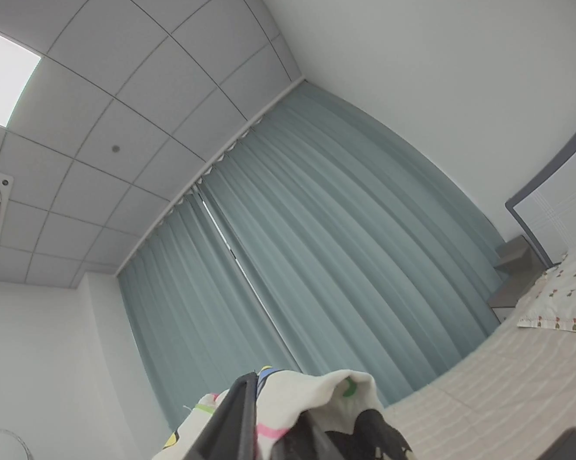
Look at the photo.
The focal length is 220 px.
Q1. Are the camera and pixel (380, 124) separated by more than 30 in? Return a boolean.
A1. True

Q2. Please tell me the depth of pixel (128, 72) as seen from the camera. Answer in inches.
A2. 47.2 in

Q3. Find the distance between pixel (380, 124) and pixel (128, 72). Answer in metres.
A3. 1.940 m

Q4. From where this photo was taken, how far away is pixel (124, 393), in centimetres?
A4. 148.4 cm

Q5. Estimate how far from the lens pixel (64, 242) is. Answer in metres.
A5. 1.651 m

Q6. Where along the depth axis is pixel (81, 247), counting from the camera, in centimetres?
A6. 185.0 cm

